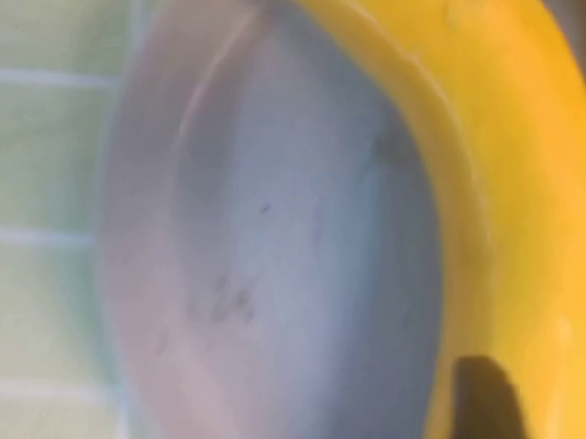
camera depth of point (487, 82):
17 cm
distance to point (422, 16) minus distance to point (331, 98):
-4 cm
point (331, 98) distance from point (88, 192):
7 cm
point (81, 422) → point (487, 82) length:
14 cm
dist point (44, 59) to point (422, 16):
10 cm
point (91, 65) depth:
22 cm
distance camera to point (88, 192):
23 cm
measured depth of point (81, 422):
23 cm
